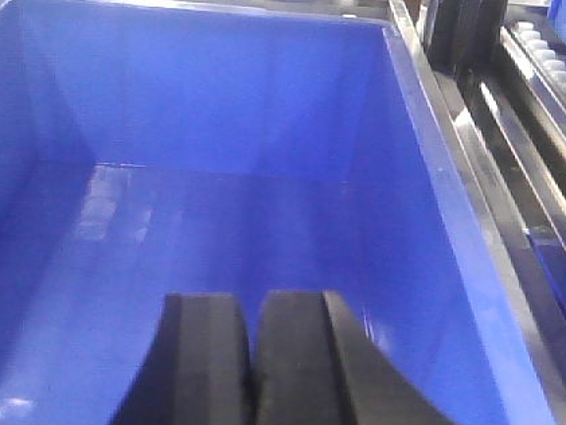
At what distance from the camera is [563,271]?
638 mm

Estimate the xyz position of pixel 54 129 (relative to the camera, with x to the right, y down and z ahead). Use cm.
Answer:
(-22.3, -8.1, 63.8)

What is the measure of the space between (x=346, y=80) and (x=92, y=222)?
0.880 ft

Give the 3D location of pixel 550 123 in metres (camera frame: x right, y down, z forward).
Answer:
(0.317, -0.107, 0.804)

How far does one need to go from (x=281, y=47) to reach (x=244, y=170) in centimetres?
13.4

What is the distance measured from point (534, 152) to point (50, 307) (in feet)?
1.861

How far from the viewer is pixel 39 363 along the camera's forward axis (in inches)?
18.12

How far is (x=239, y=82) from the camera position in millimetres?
624

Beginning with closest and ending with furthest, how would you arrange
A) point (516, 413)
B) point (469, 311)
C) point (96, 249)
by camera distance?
point (516, 413) → point (469, 311) → point (96, 249)

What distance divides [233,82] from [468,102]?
1.371 ft

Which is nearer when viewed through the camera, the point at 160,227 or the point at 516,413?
the point at 516,413

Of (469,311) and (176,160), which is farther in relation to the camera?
(176,160)

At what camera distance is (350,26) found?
1.939 ft

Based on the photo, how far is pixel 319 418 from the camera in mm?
86

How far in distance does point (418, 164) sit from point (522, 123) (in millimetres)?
491

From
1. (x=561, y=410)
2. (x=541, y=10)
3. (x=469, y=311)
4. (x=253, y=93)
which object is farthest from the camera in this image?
(x=541, y=10)

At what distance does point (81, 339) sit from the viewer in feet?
1.576

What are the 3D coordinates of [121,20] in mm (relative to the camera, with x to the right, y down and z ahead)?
(-146, -173, 586)

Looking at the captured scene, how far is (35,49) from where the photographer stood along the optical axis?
0.590m

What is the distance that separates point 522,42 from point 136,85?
0.681 meters

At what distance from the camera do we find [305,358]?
0.318ft

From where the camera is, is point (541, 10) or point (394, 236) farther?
point (541, 10)

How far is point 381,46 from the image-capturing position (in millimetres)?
576
